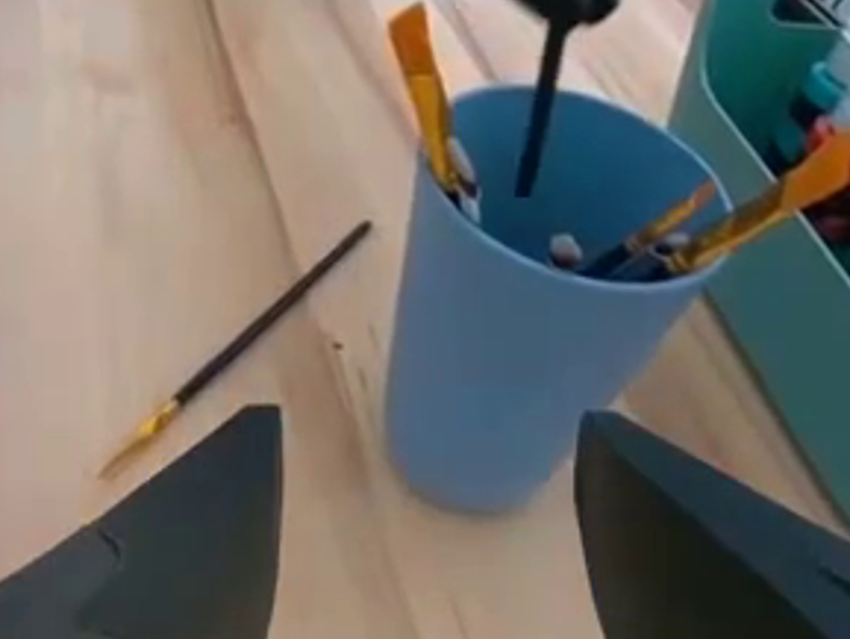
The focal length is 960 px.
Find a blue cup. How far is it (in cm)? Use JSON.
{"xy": [527, 337], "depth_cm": 24.1}
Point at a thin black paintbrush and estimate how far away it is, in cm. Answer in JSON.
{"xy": [233, 348], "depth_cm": 35.1}
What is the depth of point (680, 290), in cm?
22.9
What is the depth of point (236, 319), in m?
0.364
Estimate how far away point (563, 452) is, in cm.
29.0
